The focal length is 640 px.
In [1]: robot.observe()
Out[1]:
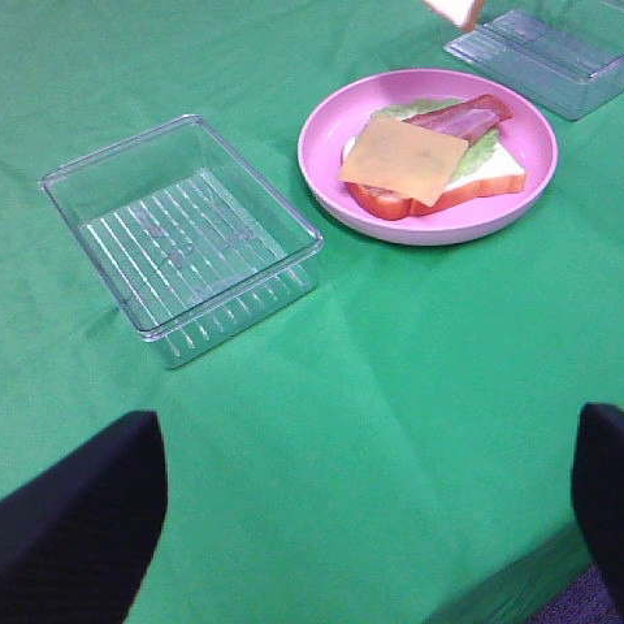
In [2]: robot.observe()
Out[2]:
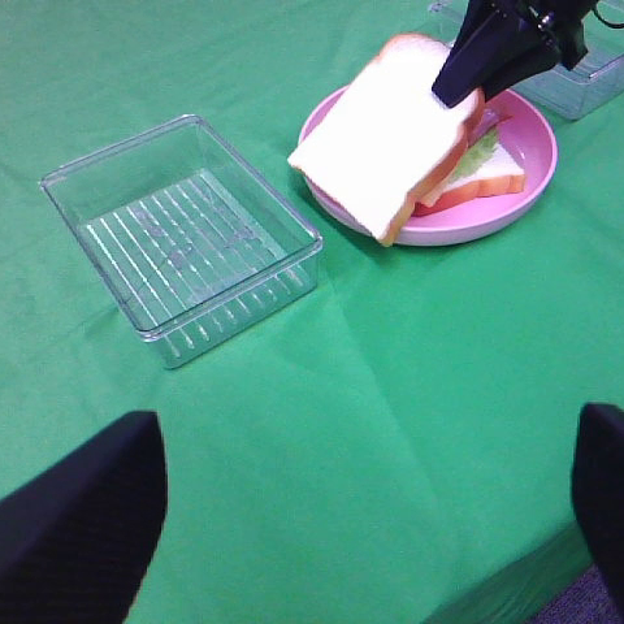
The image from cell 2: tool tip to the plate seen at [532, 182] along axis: 16 in
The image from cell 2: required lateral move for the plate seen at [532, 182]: right
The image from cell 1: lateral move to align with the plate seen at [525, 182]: right: 5 in
